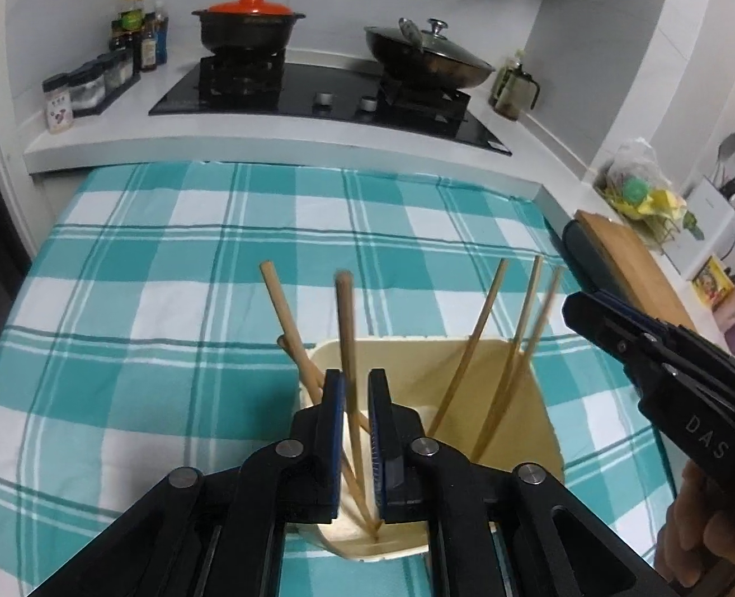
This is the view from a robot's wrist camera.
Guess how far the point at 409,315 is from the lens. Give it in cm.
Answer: Around 39.4 centimetres.
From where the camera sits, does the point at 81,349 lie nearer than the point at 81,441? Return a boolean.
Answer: False
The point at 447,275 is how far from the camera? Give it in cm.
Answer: 45.4 centimetres from the camera.
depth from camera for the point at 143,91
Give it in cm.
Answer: 54.1 centimetres.
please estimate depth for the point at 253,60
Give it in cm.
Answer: The camera is 59.0 centimetres from the point at 253,60.
